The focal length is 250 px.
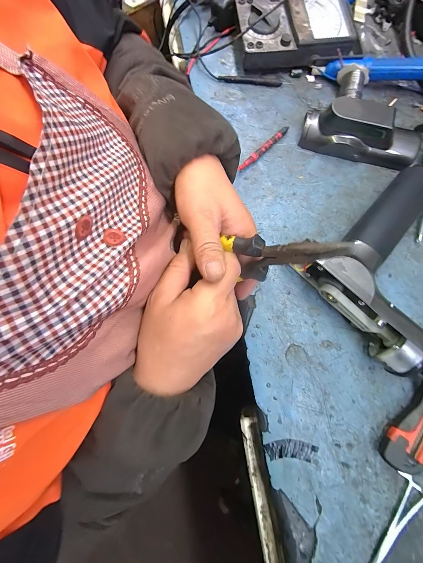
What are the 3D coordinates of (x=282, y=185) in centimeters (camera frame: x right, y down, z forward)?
(10.2, -14.0, 33.1)

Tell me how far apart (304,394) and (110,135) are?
0.33 m

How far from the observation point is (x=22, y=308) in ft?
0.44

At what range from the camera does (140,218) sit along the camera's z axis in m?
0.21

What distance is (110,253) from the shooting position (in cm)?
17.5

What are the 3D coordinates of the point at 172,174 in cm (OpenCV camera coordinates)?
(-3.7, -10.4, 22.5)

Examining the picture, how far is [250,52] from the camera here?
0.32 meters

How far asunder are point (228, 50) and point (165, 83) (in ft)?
0.80

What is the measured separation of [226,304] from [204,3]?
1.742 ft

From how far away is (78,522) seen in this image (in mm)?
245

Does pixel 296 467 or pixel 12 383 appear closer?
pixel 12 383

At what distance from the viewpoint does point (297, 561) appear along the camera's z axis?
0.906 ft

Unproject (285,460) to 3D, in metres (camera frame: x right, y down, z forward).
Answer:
(0.082, 0.190, 0.289)

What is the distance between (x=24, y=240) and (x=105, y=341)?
0.10 m

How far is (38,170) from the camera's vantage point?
12.7 cm

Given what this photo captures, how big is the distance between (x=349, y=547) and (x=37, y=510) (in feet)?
0.97

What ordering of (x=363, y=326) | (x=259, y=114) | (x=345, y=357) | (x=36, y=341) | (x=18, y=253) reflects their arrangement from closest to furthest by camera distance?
1. (x=18, y=253)
2. (x=36, y=341)
3. (x=363, y=326)
4. (x=345, y=357)
5. (x=259, y=114)

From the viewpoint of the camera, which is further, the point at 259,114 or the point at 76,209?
the point at 259,114

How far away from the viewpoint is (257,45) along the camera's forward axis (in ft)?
1.05

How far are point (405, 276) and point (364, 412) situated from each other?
0.564ft

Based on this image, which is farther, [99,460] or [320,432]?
[320,432]

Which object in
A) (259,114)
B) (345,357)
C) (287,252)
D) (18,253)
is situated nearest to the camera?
(18,253)

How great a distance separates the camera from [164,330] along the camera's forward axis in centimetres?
20.8
